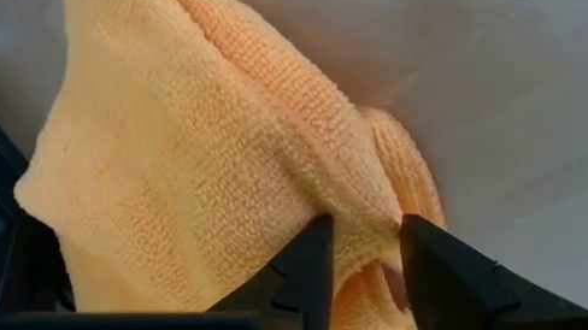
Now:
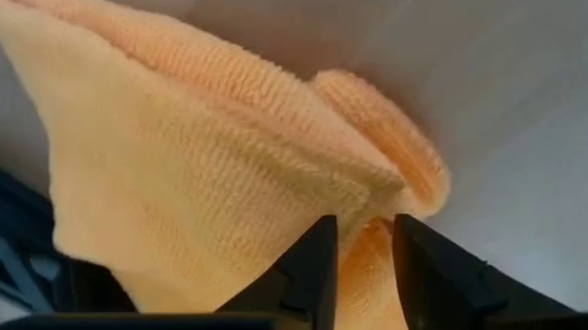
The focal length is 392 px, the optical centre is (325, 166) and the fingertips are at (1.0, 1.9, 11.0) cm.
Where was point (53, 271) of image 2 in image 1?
out of view
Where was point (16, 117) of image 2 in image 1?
[24, 58]
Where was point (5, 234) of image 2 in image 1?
out of view
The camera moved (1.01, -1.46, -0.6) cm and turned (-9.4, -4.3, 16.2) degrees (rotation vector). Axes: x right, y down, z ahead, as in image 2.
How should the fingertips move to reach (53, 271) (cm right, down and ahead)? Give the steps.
Same point in image 1: out of view, so can't triangulate
Estimated depth ≈ 17.3 cm
Right of the camera ≈ -12.2 cm
Down from the camera ≈ 4.7 cm
From the fingertips = (right, down, depth) − fingertips = (-12.2, 4.7, 17.3) − (1.0, 1.9, 11.0) = (-13.2, 2.8, 6.3) cm
Between the fingers? no
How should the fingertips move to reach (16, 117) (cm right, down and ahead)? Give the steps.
Same point in image 1: (24, 58)
Lens distortion: small
With the camera's turn undone = (24, 58) rotated by (9.4, 4.3, -16.2) degrees = (31, 80)
Parallax in y = 80 − 117 = -37 px
Pixels from centre = 80 − 166 = -86 px
Depth = (focal length × move down − pixels from centre × move ahead) / parallax = (392 × (-1.46) − (-86) × (-0.6)) / (-37) = (-572.32 − 51.6) / (-37) = -623.92 / (-37) = 16.9 cm
Right of the camera ≈ -13.5 cm
Down from the camera ≈ -2.2 cm
From the fingertips = (right, down, depth) − fingertips = (-13.5, -2.2, 16.9) − (1.0, 1.9, 11.0) = (-14.5, -4.1, 5.9) cm
Between the fingers? no
